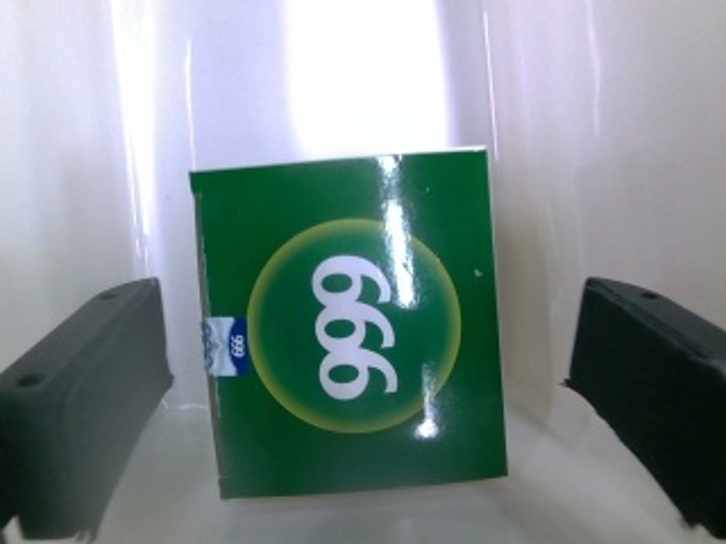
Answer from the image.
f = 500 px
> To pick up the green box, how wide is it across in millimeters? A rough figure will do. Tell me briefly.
The green box: about 75 millimetres.
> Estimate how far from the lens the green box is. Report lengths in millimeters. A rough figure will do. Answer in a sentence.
Its depth is about 125 millimetres.
